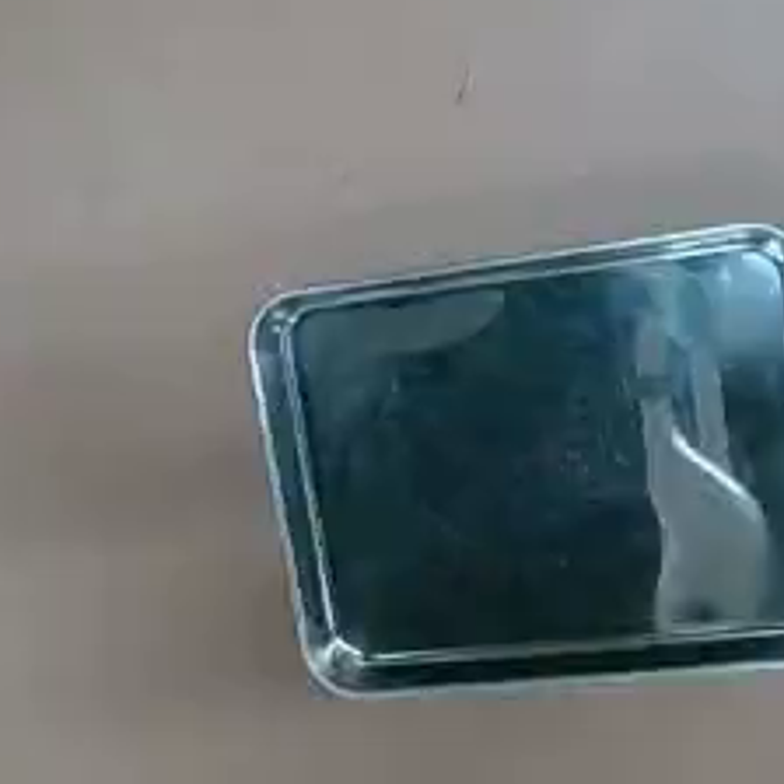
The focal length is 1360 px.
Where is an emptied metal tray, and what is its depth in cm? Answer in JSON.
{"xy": [554, 460], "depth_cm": 64.0}
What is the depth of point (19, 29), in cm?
67.3
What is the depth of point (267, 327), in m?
0.656
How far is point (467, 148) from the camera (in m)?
0.635
